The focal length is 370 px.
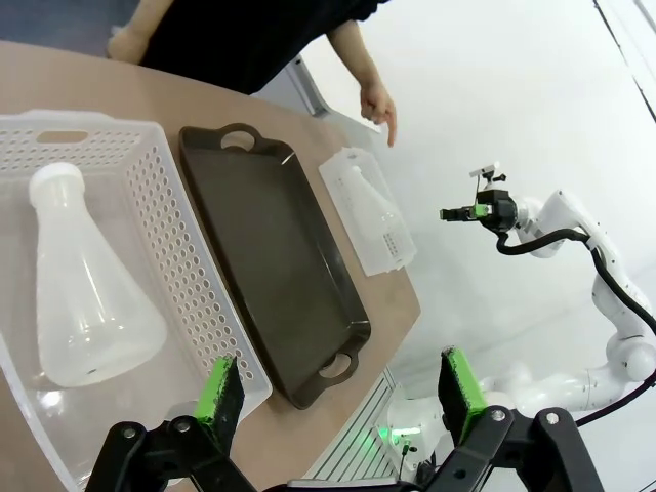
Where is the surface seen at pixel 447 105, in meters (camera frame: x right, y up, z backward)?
(0.503, 0.614, -1.422)

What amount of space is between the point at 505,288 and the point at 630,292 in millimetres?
998

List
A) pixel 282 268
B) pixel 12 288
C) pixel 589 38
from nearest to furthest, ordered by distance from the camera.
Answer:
pixel 12 288 → pixel 282 268 → pixel 589 38

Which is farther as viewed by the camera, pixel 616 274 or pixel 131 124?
pixel 616 274

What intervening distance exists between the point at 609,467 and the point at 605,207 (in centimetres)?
148.5

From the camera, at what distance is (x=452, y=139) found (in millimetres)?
1458

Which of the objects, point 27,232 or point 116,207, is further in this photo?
point 116,207

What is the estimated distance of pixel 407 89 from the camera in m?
1.46

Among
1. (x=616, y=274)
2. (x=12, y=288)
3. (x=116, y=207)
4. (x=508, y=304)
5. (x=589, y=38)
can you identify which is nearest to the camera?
(x=12, y=288)

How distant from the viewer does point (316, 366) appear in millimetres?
521

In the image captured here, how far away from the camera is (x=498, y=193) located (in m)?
0.75

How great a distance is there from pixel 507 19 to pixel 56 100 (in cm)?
162.3

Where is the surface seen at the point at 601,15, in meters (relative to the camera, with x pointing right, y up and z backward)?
(1.146, 0.986, -1.006)

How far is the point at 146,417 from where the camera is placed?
0.28m

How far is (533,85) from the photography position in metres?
1.27

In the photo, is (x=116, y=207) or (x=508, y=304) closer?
(x=116, y=207)

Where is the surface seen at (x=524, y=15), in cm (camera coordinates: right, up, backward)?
(83.6, 100.1, -119.3)

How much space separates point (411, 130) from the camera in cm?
150.7

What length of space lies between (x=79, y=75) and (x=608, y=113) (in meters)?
1.74

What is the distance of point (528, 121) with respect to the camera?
132.3 centimetres

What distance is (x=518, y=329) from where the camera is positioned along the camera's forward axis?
163.5 centimetres

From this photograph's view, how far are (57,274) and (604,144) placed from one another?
1.76 meters

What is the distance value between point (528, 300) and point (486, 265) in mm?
281
